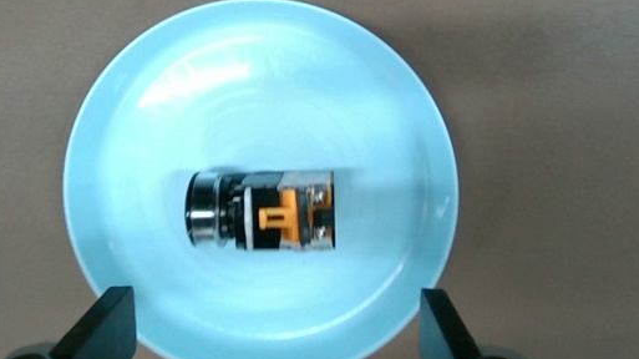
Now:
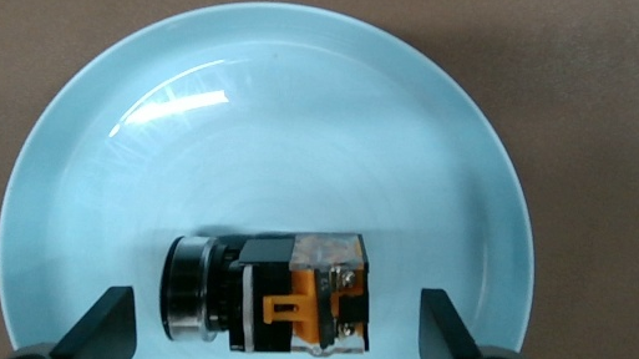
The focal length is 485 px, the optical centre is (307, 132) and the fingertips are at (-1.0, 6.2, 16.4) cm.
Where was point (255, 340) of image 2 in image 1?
[254, 241]
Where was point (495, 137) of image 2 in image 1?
[429, 100]
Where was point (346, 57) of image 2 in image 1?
[321, 39]
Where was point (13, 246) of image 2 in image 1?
[73, 183]
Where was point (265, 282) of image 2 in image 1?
[260, 200]
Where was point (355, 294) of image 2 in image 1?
[325, 208]
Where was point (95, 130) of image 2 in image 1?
[132, 95]
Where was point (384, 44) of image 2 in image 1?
[348, 28]
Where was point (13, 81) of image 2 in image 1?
[68, 59]
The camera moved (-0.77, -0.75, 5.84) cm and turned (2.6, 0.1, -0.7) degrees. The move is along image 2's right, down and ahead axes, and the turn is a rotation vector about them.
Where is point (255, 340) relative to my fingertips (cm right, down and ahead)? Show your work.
In image 1: (254, 241)
Lens distortion: small
With the camera's turn undone = (254, 241) rotated by (-2.6, -0.1, 0.7) degrees = (251, 264)
Shift in y = 264 - 340 = -76 px
Pixels from centre = 264 - 132 = 132 px
Depth = (focal length * move down - pixels from centre * move ahead) / shift = (485 * (-0.75) - 132 * 5.84) / (-76) = (-363.75 - 770.88) / (-76) = -1134.63 / (-76) = 14.9 cm
Right of the camera = (x - centre x) * depth / focal length = (255 - 307) * 14.9 / 485 = -1.6 cm
Down from the camera = (y - centre y) * depth / focal length = (340 - 132) * 14.9 / 485 = 6.4 cm
From the fingertips = (right, down, depth) - fingertips = (-1.6, 6.4, 14.9) - (-1.0, 6.2, 16.4) = (-0.6, 0.2, -1.5) cm
If I closed now, would that point be between the fingertips? yes
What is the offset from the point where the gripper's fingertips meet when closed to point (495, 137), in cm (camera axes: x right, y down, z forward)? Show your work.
In image 1: (429, 100)
Lens distortion: small
With the camera's turn undone = (429, 100) rotated by (-2.6, -0.1, 0.7) degrees = (428, 124)
Shift in x = 428 - 495 = -67 px
Pixels from centre = 428 - 307 = 121 px
Depth = (focal length * move right - pixels from centre * move ahead) / shift = (485 * (-0.77) - 121 * 5.84) / (-67) = (-373.45 - 706.64) / (-67) = -1080.09 / (-67) = 16.1 cm
Right of the camera = (x - centre x) * depth / focal length = (495 - 307) * 16.1 / 485 = 6.2 cm
Down from the camera = (y - centre y) * depth / focal length = (137 - 132) * 16.1 / 485 = 0.2 cm
From the fingertips = (right, down, depth) - fingertips = (6.2, 0.2, 16.1) - (-1.0, 6.2, 16.4) = (7.2, -6.0, -0.3) cm
If I closed now, would that point be between the fingertips? no
